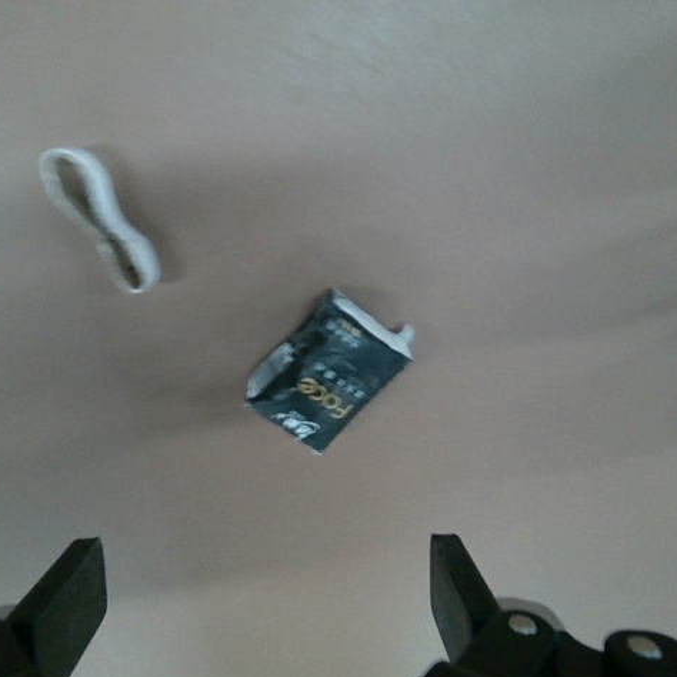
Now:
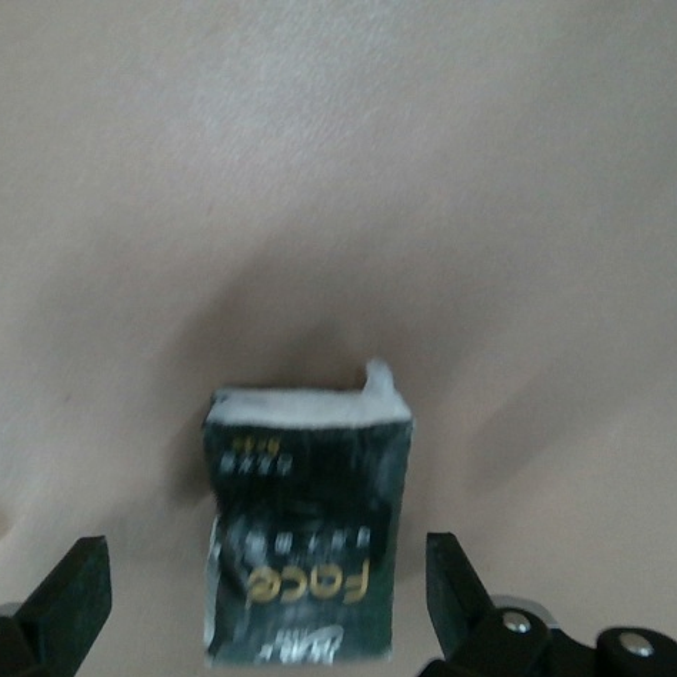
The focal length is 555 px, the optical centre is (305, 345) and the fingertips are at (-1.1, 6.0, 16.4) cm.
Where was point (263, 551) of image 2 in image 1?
[318, 372]
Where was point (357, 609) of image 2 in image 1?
[331, 422]
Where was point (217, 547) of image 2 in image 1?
[290, 358]
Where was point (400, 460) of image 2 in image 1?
[393, 374]
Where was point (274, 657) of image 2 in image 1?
[281, 420]
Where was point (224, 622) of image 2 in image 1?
[270, 392]
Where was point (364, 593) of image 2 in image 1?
[339, 418]
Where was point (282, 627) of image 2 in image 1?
[296, 409]
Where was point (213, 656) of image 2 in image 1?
[251, 403]
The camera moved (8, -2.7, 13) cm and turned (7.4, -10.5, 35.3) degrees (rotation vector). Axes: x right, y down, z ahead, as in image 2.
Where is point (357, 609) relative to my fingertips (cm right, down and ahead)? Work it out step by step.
Same point in image 1: (331, 422)
Lens distortion: small
With the camera's turn undone = (331, 422) rotated by (-7.4, 10.5, -35.3) degrees = (495, 433)
Shift in y = 433 - 609 = -176 px
Pixels from centre = 433 - 345 = 88 px
Depth = (focal length × move down - pixels from centre × move ahead) / shift = (555 × (-2.7) - 88 × 13) / (-176) = (-1498.5 - 1144) / (-176) = -2642.5 / (-176) = 15.0 cm
Right of the camera = (x - centre x) × depth / focal length = (357 - 305) × 15.0 / 555 = 1.4 cm
Down from the camera = (y - centre y) × depth / focal length = (609 - 345) × 15.0 / 555 = 7.1 cm
From the fingertips = (right, down, depth) - fingertips = (1.4, 7.1, 15.0) - (-1.1, 6.0, 16.4) = (2.5, 1.1, -1.4) cm
Between the fingers? maybe
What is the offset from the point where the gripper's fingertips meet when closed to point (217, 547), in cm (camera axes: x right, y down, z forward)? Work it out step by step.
Same point in image 1: (290, 358)
Lens distortion: small
With the camera's turn undone = (290, 358) rotated by (-7.4, 10.5, -35.3) degrees = (419, 402)
Shift in x = 419 - 217 = 202 px
Pixels from centre = 419 - 305 = 114 px
Depth = (focal length × move right - pixels from centre × move ahead) / shift = (555 × 8 - 114 × 13) / 202 = (4440 - 1482) / 202 = 2958 / 202 = 14.6 cm
Right of the camera = (x - centre x) × depth / focal length = (217 - 305) × 14.6 / 555 = -2.3 cm
Down from the camera = (y - centre y) × depth / focal length = (547 - 345) × 14.6 / 555 = 5.3 cm
From the fingertips = (right, down, depth) - fingertips = (-2.3, 5.3, 14.6) - (-1.1, 6.0, 16.4) = (-1.2, -0.7, -1.8) cm
Between the fingers? yes
